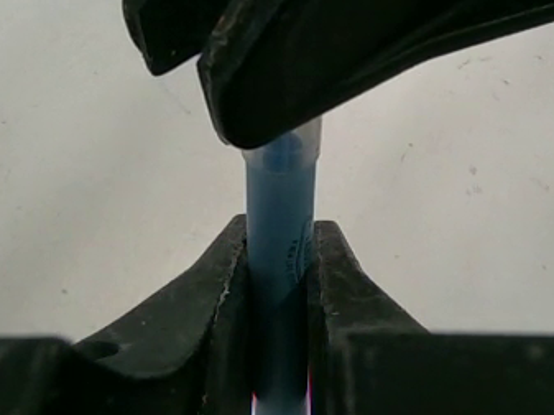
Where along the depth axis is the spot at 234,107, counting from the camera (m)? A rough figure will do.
0.07 m.
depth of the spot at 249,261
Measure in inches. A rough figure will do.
5 in.
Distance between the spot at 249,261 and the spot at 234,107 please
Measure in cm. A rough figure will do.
5 cm.
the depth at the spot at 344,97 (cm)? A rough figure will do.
8 cm.
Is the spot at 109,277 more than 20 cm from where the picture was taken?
Yes.
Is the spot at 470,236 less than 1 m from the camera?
Yes.
